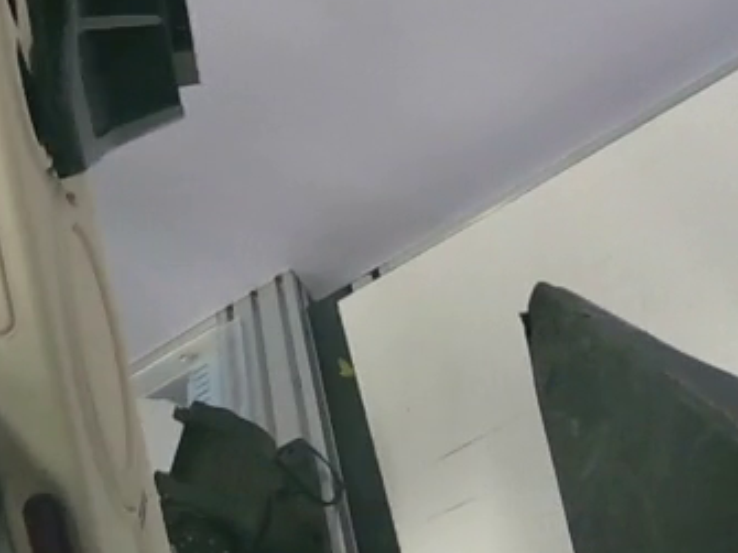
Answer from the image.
the surface at (595, 25) depth (from camera): 76.0 centimetres
range to the surface at (276, 410): 72.8 centimetres
the surface at (525, 406) → the surface at (604, 375) length: 50.1 centimetres
shallower of the surface at (567, 221) and the surface at (525, 406): The surface at (525, 406)
the surface at (604, 375) z distance from camera: 12.0 centimetres
range the surface at (474, 95) to the surface at (468, 53): 4.3 centimetres
lens-to-surface at (468, 53) distance: 75.1 centimetres
the surface at (474, 95) depth (from camera): 77.9 centimetres
